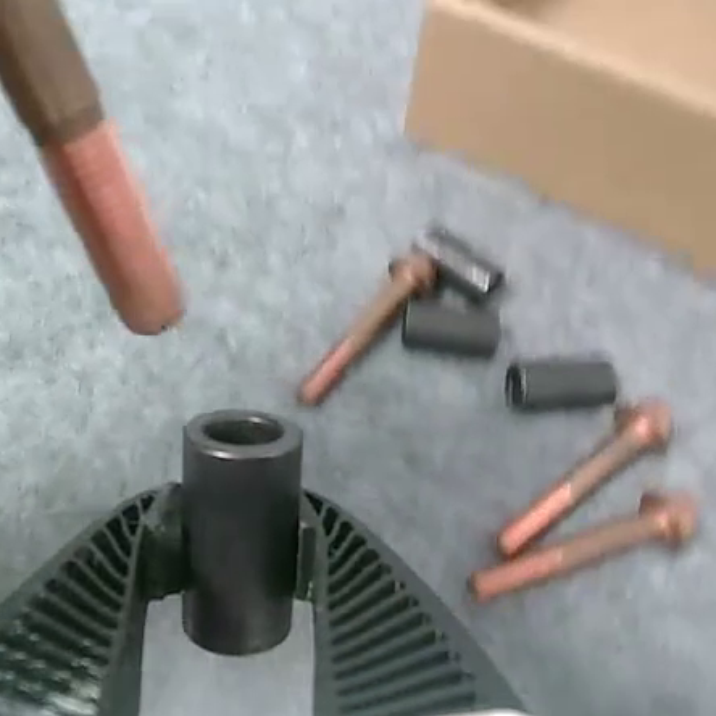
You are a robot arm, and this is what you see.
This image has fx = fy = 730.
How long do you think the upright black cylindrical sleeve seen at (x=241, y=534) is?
4.2 centimetres.
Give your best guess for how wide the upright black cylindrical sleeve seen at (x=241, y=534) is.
1.9 centimetres.
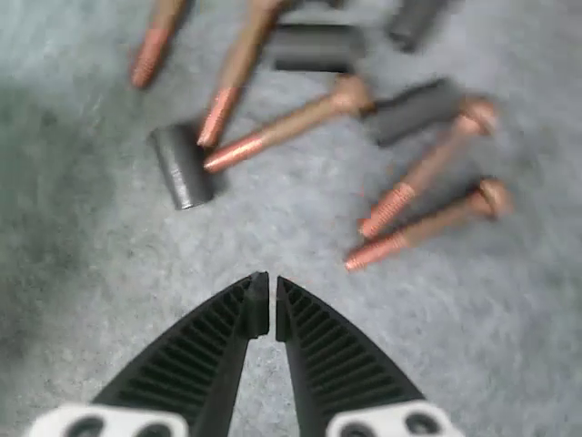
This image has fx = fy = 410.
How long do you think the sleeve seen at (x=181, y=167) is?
3.4 centimetres.
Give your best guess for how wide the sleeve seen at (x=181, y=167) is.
1.8 centimetres.
